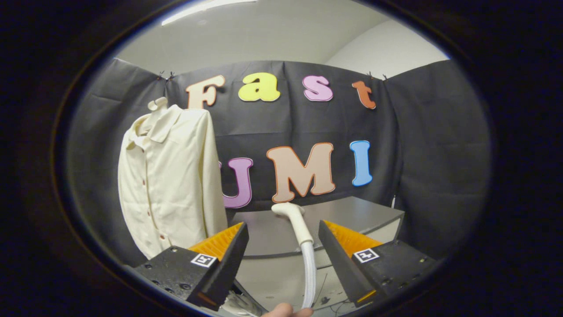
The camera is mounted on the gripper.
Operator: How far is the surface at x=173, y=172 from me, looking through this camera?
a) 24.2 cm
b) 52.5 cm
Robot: a)
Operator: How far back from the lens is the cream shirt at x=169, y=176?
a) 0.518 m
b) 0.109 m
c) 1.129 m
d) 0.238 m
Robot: d)
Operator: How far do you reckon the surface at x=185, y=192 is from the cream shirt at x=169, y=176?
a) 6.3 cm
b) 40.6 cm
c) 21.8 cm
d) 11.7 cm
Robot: a)
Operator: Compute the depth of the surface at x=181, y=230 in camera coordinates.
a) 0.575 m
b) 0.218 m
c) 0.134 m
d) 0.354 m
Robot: b)
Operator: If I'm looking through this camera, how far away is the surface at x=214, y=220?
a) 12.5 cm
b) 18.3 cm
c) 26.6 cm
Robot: c)
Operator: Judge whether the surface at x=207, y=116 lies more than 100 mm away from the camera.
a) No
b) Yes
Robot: b)
